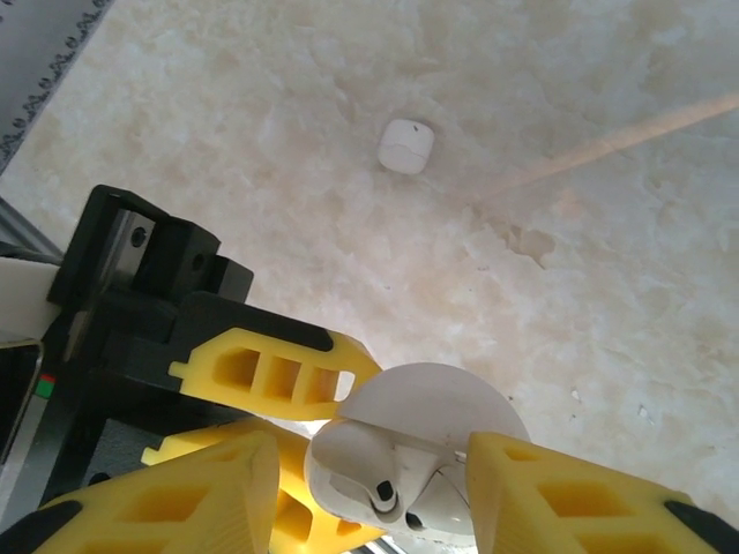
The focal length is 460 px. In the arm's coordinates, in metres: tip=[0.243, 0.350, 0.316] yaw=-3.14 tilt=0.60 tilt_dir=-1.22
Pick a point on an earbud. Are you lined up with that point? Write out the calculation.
Earbud: pixel (355, 450)
Where the gripper would land if lowered vertically: (383, 441)
Gap right in the image ≈ -0.006 m
Gap up in the image ≈ -0.002 m
Image right, in the arm's axes = (cos(yaw), sin(yaw)) = (cos(-3.14), sin(-3.14)) = (-1.000, -0.002)
Image up, in the arm's axes = (-sin(yaw), cos(yaw)) = (0.002, -1.000)
Move = gap right * image right + gap up * image up = -0.006 * (-1.000, -0.002) + (-0.002) * (0.002, -1.000) = (0.006, 0.002) m
New position = tip + move = (0.243, 0.350) + (0.006, 0.002) = (0.249, 0.352) m
Length of the move = sqrt(0.006^2 + 0.002^2) = 0.006 m
Lined up (within 0.02 m)? 0.006 < 0.02, so yes
